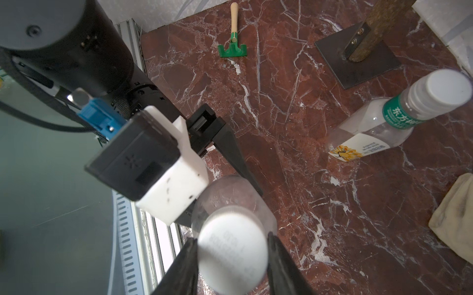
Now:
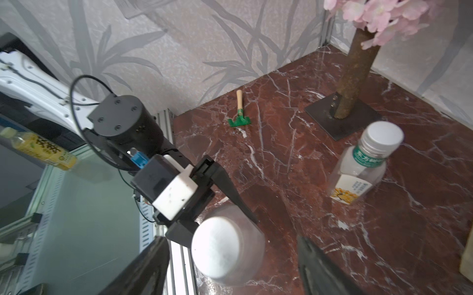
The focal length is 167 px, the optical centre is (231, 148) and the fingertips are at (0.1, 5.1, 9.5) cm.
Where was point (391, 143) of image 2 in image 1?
[452, 102]
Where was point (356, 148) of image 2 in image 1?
[391, 103]
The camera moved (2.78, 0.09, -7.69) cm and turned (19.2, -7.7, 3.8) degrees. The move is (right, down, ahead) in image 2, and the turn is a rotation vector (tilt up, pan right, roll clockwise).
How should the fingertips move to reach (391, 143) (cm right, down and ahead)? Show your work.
In image 1: (452, 102)
Lens distortion: small
With the camera's turn undone = (452, 102) rotated by (-19.2, 7.7, -3.8) degrees = (508, 138)
Shift in x = 508 - 391 = 117 px
Pixels from centre = 508 - 231 = 277 px
Depth = (focal length * move right - pixels from centre * move ahead) / shift = (167 * 2.78 - 277 * (-7.69)) / 117 = (464.26 - (-2130.13)) / 117 = 2594.39 / 117 = 22.2 cm
Right of the camera = (x - centre x) * depth / focal length = (391 - 231) * 22.2 / 167 = 21.3 cm
Down from the camera = (y - centre y) * depth / focal length = (143 - 148) * 22.2 / 167 = -0.7 cm
Offset = (right, down, depth) - fingertips = (21.3, -0.7, 22.2) - (0.1, 5.1, 9.5) = (21.2, -5.8, 12.7) cm
Between the fingers? no
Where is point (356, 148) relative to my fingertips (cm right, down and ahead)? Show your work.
In image 1: (391, 103)
Lens distortion: small
With the camera's turn undone = (391, 103) rotated by (-19.2, 7.7, -3.8) degrees = (429, 145)
Shift in x = 429 - 356 = 73 px
Pixels from centre = 429 - 231 = 198 px
Depth = (focal length * move right - pixels from centre * move ahead) / shift = (167 * 2.78 - 198 * (-7.69)) / 73 = (464.26 - (-1522.62)) / 73 = 1986.88 / 73 = 27.2 cm
Right of the camera ~ 20.5 cm
Down from the camera ~ -0.1 cm
Offset = (right, down, depth) - fingertips = (20.5, -0.1, 27.2) - (0.1, 5.1, 9.5) = (20.4, -5.2, 17.7) cm
Between the fingers? no
